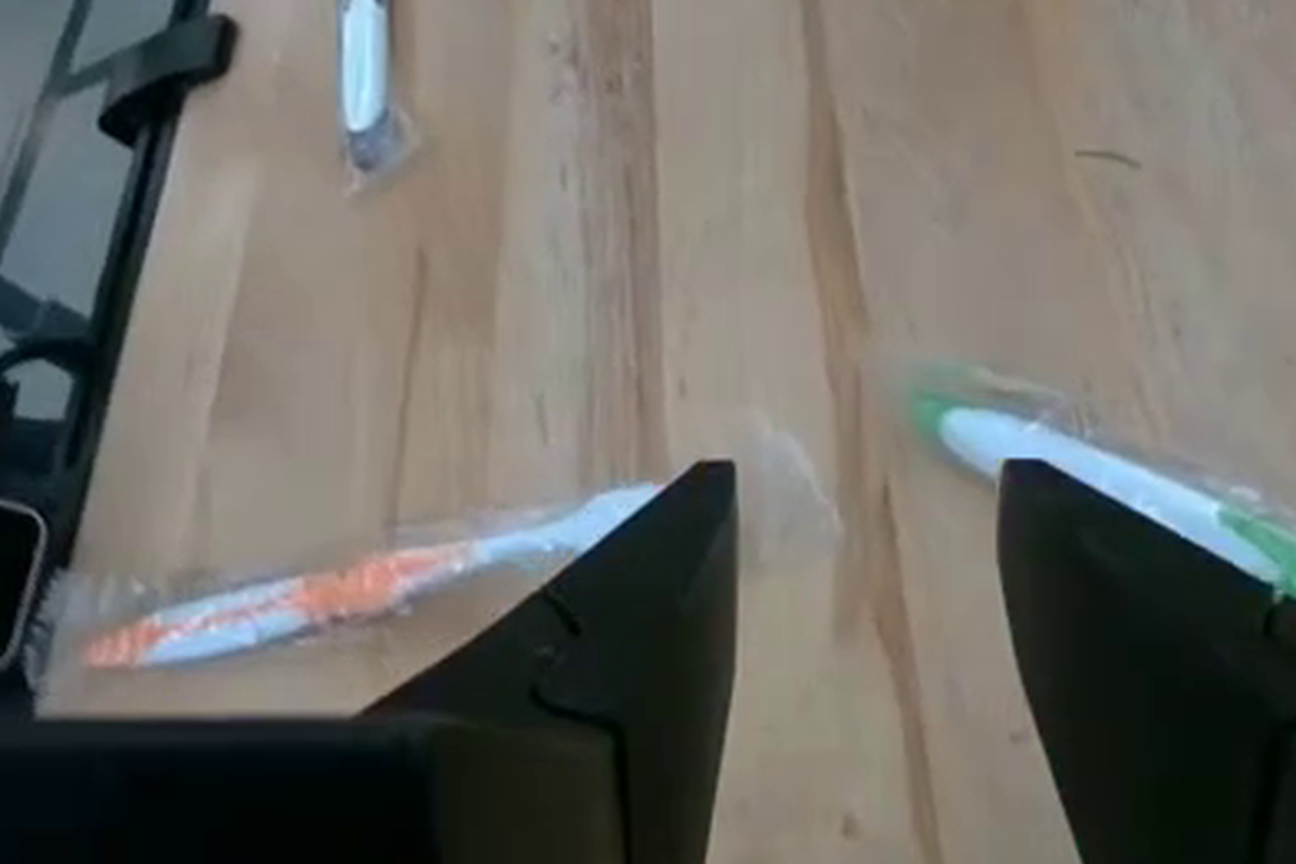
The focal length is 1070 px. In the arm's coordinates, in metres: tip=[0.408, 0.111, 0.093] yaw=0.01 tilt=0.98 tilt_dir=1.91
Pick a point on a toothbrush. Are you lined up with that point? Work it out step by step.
Toothbrush: pixel (272, 611)
Going straight down, the gripper lands at: (1054, 677)
Error right in the image ≈ -0.176 m
Error up in the image ≈ 0.029 m
Image right, in the arm's axes = (cos(yaw), sin(yaw)) = (cos(0.01), sin(0.01)) = (1.000, 0.010)
Image up, in the arm's axes = (-sin(yaw), cos(yaw)) = (-0.010, 1.000)
Move = error right × image right + error up × image up = -0.176 × (1.000, 0.010) + 0.029 × (-0.010, 1.000) = (-0.176, 0.027) m
New position = tip + move = (0.408, 0.111) + (-0.176, 0.027) = (0.232, 0.138) m
Length of the move = √((-0.176)² + 0.027²) = 0.178 m
Lined up (within 0.02 m)? 0.178 ≥ 0.02, so no
